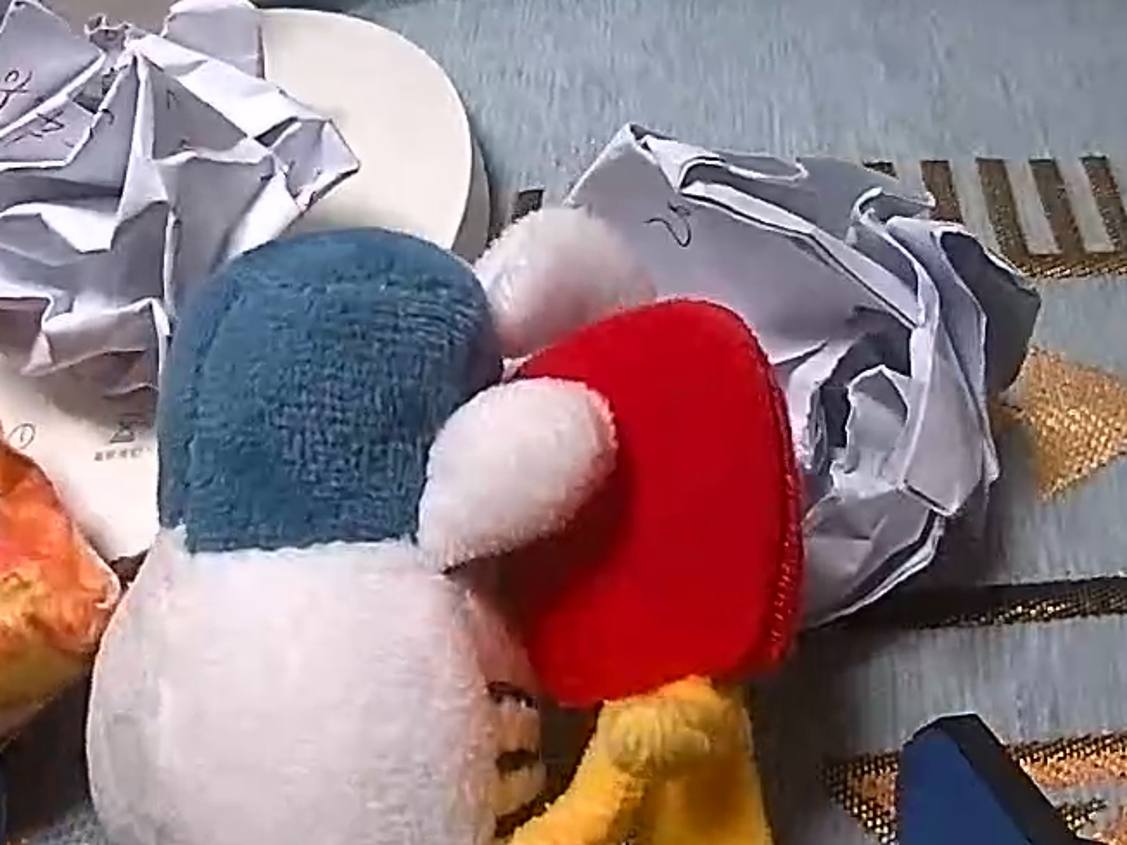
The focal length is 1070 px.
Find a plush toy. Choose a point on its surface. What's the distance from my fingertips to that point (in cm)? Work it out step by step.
Where the fingertips would meet: pixel (459, 702), depth ≈ 12.9 cm
Plush toy: pixel (308, 743), depth ≈ 8.2 cm
Ahead = object depth − fingertip depth = 8.2 − 12.9 = -4.7 cm
Right of the fingertips ≈ -1.3 cm
Down from the fingertips ≈ -1.0 cm
Straight-line distance = √(ahead² + right² + down²) = √((-4.7)² + (-1.3)² + (-1.0)²) = 5.0 cm
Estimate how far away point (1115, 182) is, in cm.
15.7
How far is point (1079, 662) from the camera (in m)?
0.11
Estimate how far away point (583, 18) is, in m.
0.22
